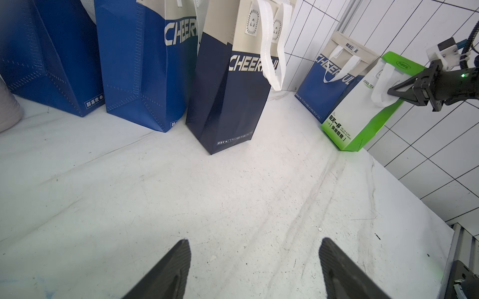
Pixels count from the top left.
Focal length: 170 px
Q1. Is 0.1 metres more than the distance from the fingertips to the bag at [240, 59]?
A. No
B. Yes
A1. A. No

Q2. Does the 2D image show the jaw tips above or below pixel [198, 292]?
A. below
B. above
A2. B. above

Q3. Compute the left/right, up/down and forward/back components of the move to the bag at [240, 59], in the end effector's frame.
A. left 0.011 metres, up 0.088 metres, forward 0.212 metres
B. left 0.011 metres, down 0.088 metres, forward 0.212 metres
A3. A. left 0.011 metres, up 0.088 metres, forward 0.212 metres

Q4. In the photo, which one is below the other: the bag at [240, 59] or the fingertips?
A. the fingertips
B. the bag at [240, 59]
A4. A. the fingertips

